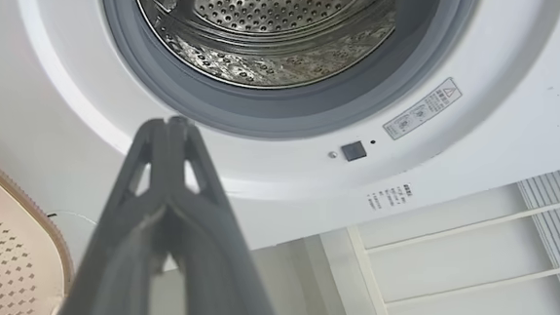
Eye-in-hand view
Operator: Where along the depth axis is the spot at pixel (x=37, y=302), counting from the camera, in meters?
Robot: Depth: 0.524 m.
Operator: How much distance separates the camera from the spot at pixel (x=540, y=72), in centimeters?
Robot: I'd say 48.4 cm.
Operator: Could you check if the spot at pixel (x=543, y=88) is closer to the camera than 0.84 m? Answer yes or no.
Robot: yes
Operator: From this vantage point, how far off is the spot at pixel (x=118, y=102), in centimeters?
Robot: 51.0 cm or so.
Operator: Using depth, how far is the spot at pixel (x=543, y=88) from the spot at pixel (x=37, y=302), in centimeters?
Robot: approx 56.9 cm
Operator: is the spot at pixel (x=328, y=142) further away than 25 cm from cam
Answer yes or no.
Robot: yes
